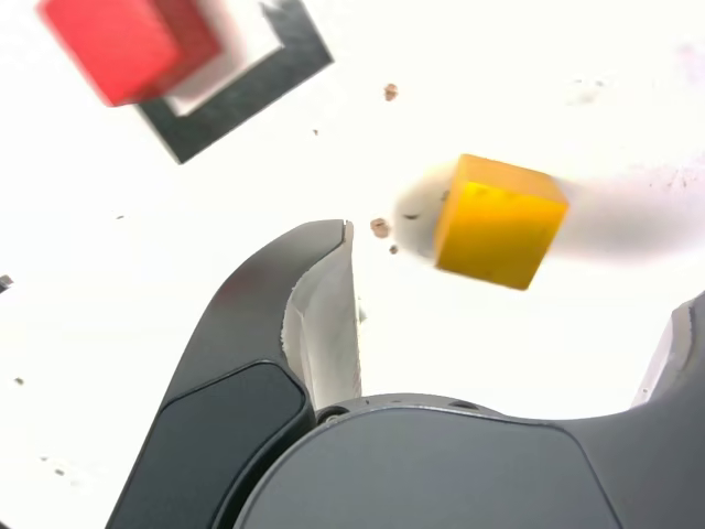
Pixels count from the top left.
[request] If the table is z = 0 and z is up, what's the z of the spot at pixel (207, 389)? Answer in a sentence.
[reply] Its height is 15.4 cm.
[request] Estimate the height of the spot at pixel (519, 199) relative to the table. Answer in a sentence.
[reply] Its height is 4.2 cm.
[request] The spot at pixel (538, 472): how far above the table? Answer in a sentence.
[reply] It's 16.5 cm up.
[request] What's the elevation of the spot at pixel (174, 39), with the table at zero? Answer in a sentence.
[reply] Its height is 3.9 cm.
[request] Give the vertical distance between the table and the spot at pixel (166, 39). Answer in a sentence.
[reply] It's 4.1 cm up.
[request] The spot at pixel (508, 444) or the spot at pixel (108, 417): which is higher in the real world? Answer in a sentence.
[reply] It's the spot at pixel (508, 444).
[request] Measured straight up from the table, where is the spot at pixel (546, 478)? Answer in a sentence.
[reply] Its height is 16.5 cm.
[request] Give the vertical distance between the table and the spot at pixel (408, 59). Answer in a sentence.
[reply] Its height is 0.0 cm.
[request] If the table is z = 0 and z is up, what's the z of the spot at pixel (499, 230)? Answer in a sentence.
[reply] Its height is 4.2 cm.
